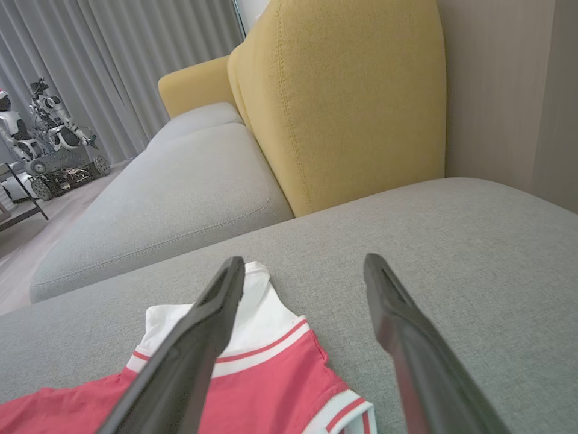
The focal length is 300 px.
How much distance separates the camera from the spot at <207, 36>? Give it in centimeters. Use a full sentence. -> The depth of the spot at <207, 36> is 320.6 cm.
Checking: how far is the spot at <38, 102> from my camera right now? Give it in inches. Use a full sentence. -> The distance from the camera to the spot at <38, 102> is 110.4 in.
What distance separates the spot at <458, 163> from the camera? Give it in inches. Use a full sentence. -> The range from the camera to the spot at <458, 163> is 22.2 in.
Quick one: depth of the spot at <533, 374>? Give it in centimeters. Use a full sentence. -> The spot at <533, 374> appears at a camera distance of 17.2 cm.
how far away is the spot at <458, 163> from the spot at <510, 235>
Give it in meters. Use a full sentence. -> Between the spot at <510, 235> and the spot at <458, 163>, the distance is 0.312 m.
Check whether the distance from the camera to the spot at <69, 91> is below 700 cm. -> yes
